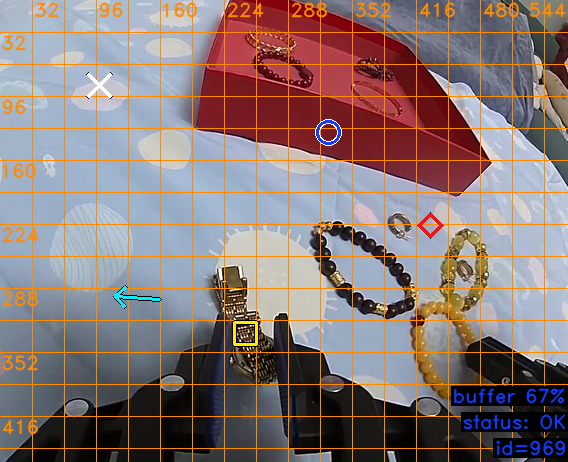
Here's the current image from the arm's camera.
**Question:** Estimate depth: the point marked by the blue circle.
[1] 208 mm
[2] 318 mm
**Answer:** 1

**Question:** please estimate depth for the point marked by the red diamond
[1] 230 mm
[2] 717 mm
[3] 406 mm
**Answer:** 1

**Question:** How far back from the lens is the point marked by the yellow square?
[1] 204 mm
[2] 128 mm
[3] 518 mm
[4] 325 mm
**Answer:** 2

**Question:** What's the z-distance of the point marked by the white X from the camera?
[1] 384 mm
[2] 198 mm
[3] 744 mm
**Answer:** 2

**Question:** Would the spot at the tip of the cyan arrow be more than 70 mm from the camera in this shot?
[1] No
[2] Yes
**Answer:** 2

